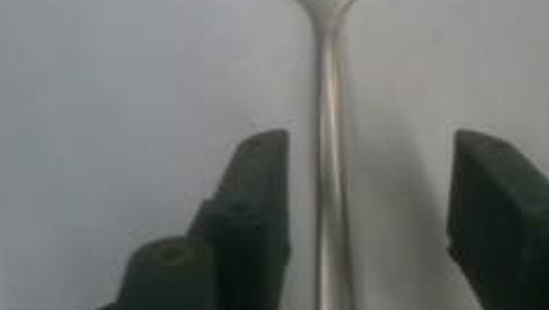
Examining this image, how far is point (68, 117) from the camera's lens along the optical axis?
0.136 m

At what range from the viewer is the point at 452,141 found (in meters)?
0.123

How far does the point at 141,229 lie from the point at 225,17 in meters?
0.058

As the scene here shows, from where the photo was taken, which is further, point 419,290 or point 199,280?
point 419,290

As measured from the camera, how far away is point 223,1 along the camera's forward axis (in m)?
0.131

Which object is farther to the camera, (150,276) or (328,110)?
(328,110)

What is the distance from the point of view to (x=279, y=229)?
8.5 centimetres

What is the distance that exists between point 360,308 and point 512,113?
2.43 inches

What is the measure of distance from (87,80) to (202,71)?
0.098ft

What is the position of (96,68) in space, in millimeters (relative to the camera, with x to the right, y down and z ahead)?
(-45, -22, 135)

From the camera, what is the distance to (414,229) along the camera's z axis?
124 mm

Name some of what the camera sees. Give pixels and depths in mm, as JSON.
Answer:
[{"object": "fork", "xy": [330, 31], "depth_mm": 127}]

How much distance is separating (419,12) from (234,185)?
0.074 m

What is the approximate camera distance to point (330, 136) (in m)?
0.127

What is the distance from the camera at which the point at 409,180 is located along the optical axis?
124 mm

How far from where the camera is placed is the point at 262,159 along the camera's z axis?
3.47 inches

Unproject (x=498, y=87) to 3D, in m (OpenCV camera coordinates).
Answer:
(0.056, -0.017, 0.122)
